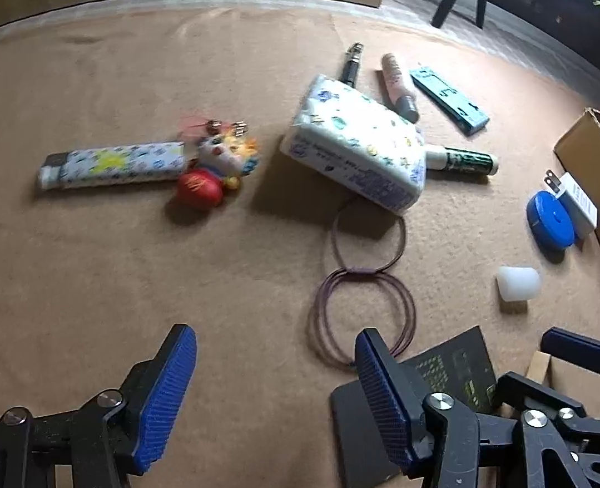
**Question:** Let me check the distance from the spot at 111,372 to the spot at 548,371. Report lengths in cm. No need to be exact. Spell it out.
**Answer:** Twenty-five centimetres

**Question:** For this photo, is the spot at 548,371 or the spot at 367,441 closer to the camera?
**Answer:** The spot at 367,441

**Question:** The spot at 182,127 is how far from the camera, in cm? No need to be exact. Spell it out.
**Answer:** Nineteen centimetres

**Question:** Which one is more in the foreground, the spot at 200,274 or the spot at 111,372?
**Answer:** The spot at 111,372

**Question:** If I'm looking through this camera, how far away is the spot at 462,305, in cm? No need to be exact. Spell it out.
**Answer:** Seventeen centimetres

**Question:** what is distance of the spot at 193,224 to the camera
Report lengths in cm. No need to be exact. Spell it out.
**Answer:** Sixteen centimetres

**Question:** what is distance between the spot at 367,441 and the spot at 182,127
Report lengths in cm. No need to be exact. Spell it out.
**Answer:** Nineteen centimetres

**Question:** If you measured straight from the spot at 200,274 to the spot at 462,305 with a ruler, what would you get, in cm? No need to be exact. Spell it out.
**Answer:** Fourteen centimetres

